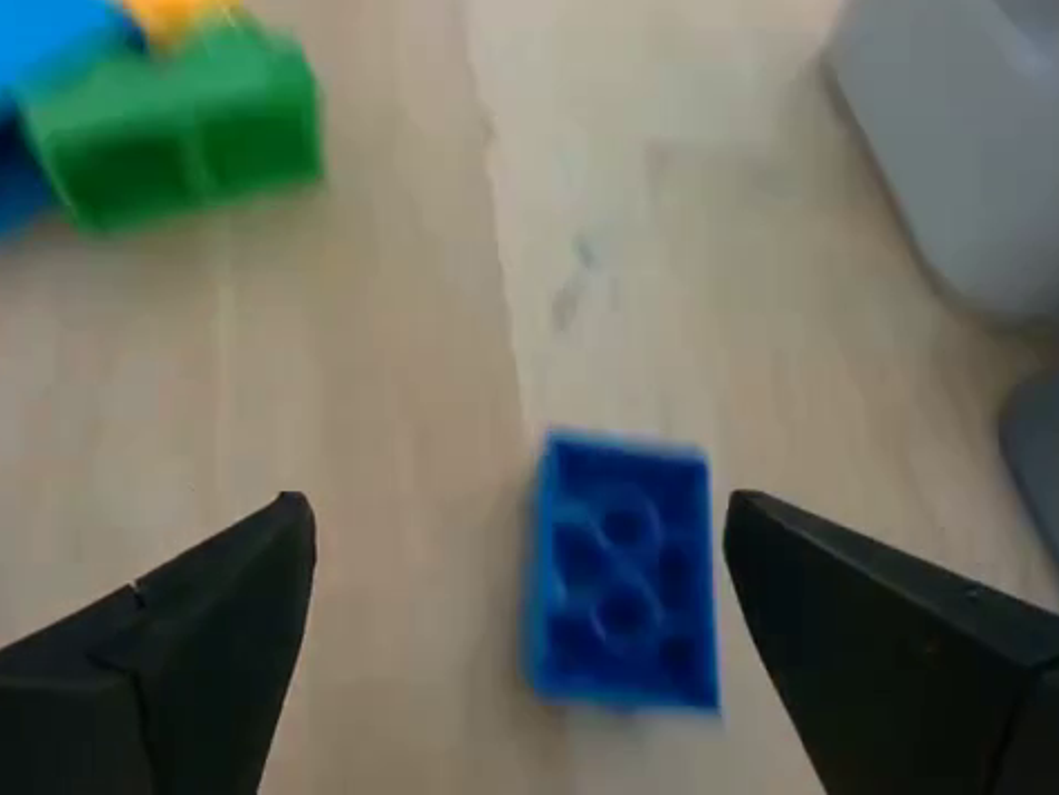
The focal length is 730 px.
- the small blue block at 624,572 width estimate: 3.3 cm
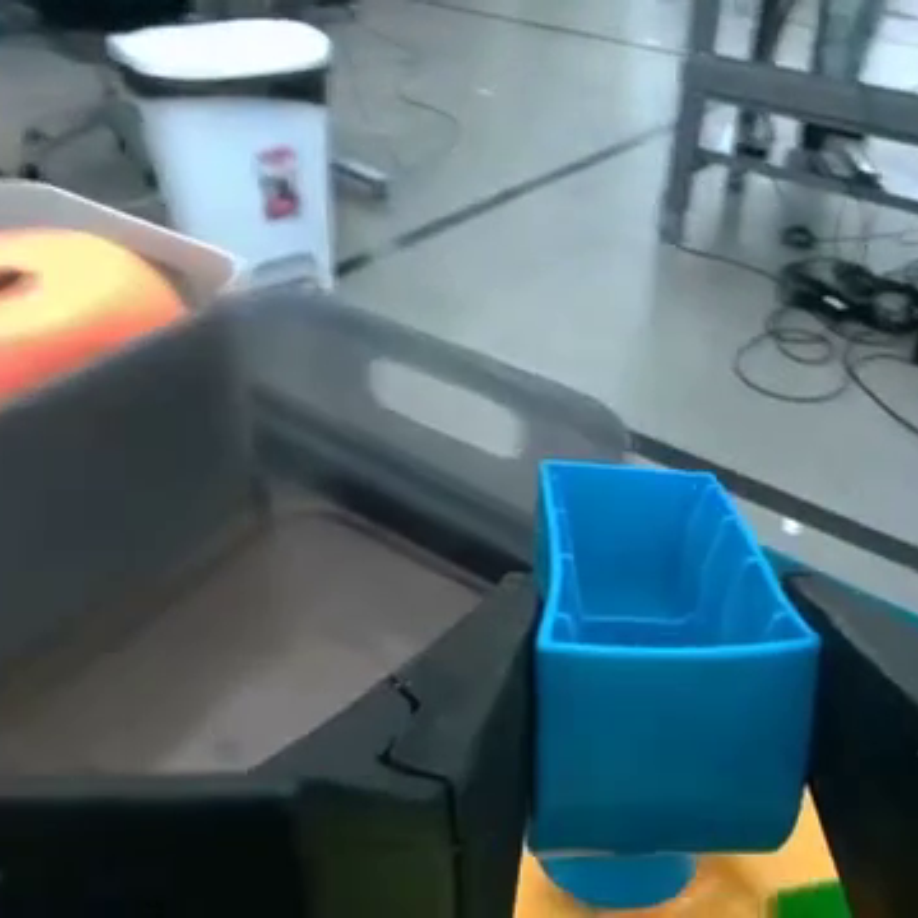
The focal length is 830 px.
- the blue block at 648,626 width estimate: 2.9 cm
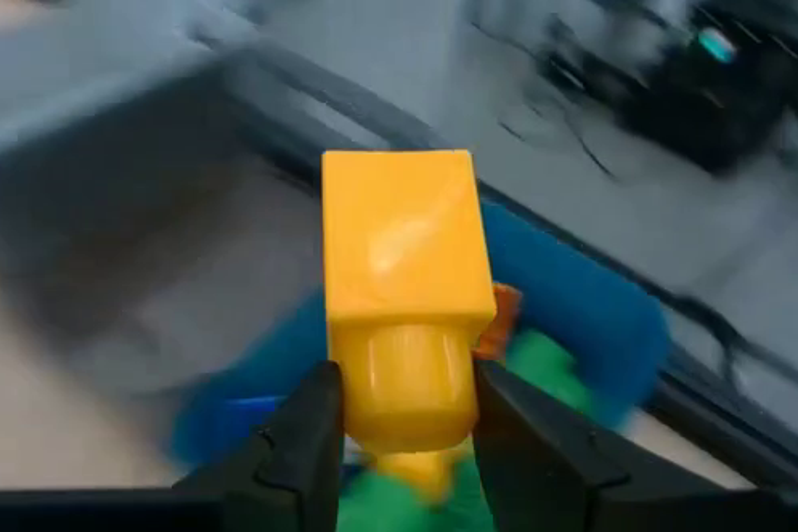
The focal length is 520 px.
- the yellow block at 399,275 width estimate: 2.9 cm
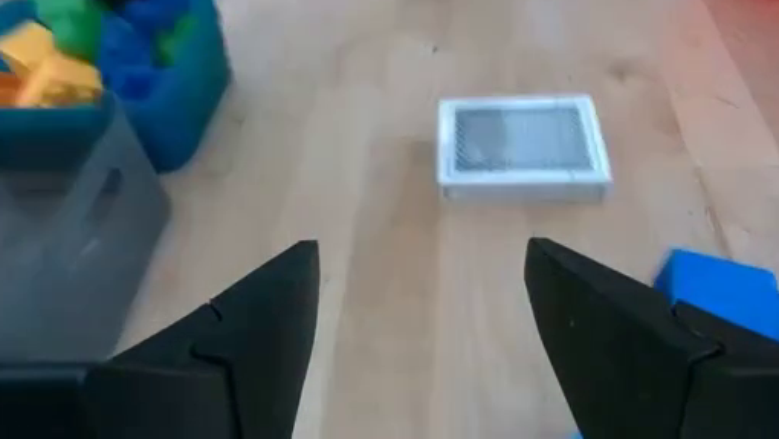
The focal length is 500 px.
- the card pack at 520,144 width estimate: 9.2 cm
